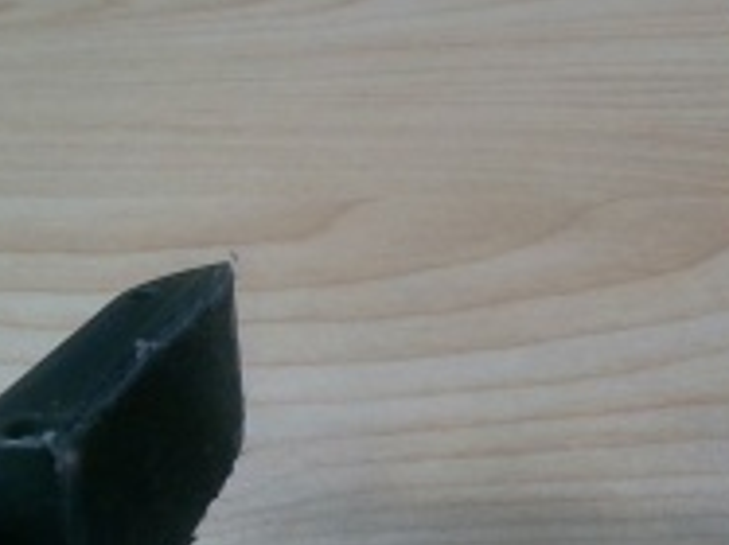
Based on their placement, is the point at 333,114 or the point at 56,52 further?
the point at 56,52

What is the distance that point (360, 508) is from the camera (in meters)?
0.141

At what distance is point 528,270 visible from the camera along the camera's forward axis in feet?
0.563

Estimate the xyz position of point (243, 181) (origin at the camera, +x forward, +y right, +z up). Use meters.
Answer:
(0.207, -0.028, 0.022)

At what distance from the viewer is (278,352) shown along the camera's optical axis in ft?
0.550

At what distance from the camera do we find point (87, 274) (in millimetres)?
193

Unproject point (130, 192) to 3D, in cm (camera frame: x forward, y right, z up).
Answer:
(21.1, -5.4, 1.9)

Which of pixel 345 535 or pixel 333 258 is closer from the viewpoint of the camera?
pixel 345 535

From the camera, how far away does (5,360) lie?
178 millimetres

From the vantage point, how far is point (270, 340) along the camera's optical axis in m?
0.170

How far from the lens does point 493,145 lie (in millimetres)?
202

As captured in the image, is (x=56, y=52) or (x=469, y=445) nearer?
(x=469, y=445)

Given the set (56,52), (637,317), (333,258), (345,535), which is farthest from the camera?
(56,52)

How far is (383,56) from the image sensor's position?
9.32 inches

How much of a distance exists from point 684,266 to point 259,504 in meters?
0.093

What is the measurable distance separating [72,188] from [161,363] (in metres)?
0.148

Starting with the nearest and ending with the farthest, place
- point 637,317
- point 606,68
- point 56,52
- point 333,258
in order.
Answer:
point 637,317 → point 333,258 → point 606,68 → point 56,52

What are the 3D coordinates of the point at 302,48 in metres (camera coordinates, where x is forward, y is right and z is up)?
(0.246, -0.017, 0.064)

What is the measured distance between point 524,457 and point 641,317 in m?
0.038

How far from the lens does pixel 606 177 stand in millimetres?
188

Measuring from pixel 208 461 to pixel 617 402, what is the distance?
0.269 feet

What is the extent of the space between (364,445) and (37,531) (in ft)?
0.283

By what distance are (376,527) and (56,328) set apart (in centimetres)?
8.3
